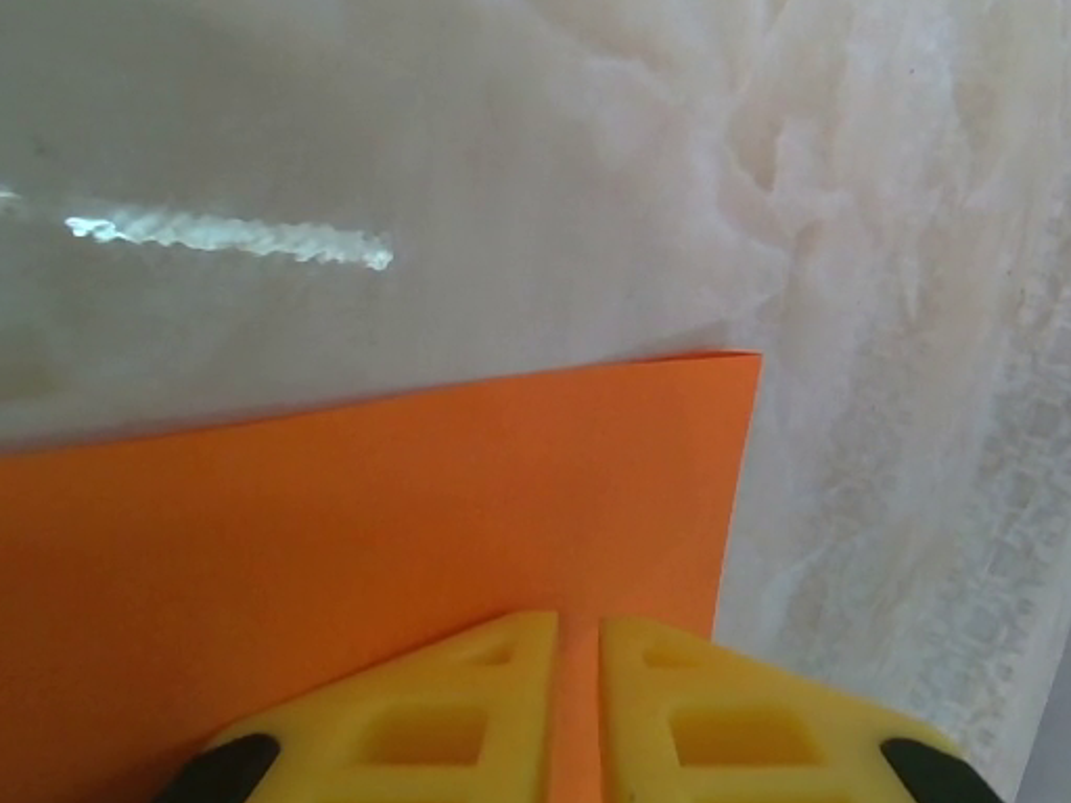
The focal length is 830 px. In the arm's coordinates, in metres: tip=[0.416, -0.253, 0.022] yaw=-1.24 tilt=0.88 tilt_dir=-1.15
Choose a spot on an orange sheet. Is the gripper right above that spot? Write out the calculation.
Orange sheet: at (293, 513)
Going straight down, the gripper lands at: (552, 636)
Error right in the picture: about -0.028 m
Error up in the picture: about 0.031 m
Picture right, in the arm's axes = (cos(yaw), sin(yaw)) = (cos(-1.24), sin(-1.24)) = (0.325, -0.946)
Picture up, in the arm's axes = (-sin(yaw), cos(yaw)) = (0.946, 0.325)
Move = error right * picture right + error up * picture up = -0.028 * (0.325, -0.946) + 0.031 * (0.946, 0.325) = (0.020, 0.037) m
New position = tip + move = (0.416, -0.253) + (0.020, 0.037) = (0.436, -0.216) m
Length of the move = sqrt(0.020^2 + 0.037^2) = 0.042 m
Lined up (within 0.02 m)? 0.042 >= 0.02, so no
